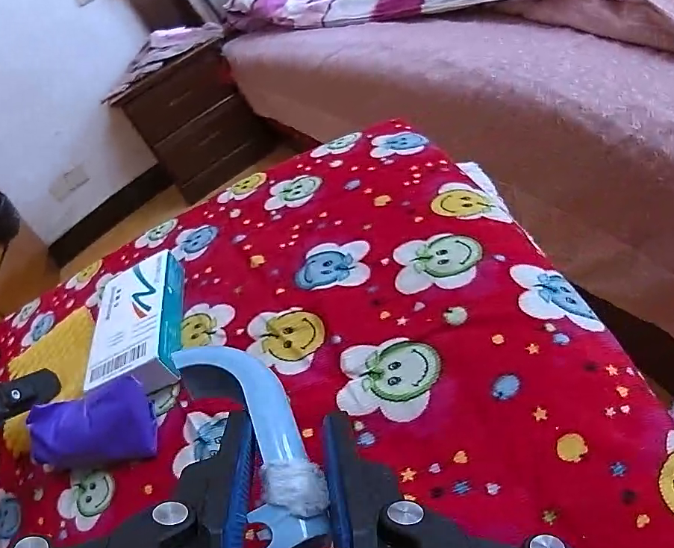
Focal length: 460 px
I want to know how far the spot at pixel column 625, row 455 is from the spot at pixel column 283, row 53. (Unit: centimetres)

roughly 124.4 cm

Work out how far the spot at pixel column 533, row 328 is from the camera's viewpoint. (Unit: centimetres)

roughly 14.8 cm

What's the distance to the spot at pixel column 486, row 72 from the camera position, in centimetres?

roughly 59.9 cm

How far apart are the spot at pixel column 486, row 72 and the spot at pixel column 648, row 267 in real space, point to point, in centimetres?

roughly 34.5 cm

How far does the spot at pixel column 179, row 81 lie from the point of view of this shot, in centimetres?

roughly 148.3 cm

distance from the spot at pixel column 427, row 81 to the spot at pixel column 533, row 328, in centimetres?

roughly 63.9 cm

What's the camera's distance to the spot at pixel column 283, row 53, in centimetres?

roughly 114.5 cm

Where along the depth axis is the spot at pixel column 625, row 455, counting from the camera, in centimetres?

roughly 10.4 cm

